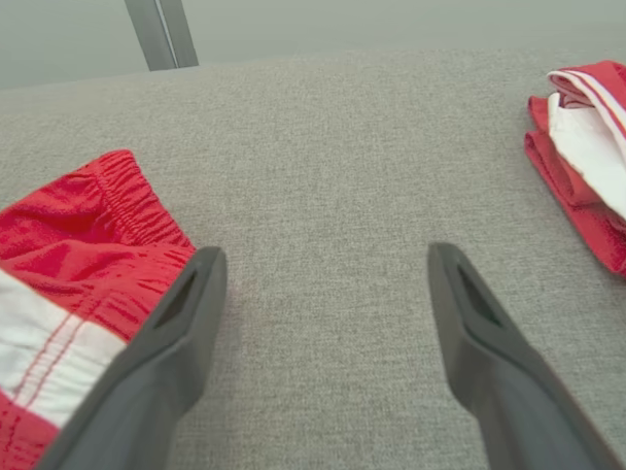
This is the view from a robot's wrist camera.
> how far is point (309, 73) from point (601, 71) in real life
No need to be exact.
about 19 cm
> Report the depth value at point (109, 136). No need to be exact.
about 32 cm
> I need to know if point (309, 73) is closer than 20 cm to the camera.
no
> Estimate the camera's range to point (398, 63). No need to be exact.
about 37 cm
